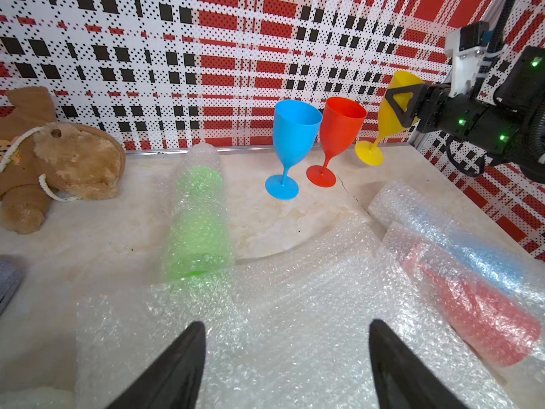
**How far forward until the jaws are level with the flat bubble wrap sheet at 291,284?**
203 millimetres

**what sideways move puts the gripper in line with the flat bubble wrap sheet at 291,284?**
right by 9 millimetres

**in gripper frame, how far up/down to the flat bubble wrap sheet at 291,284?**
down by 180 millimetres

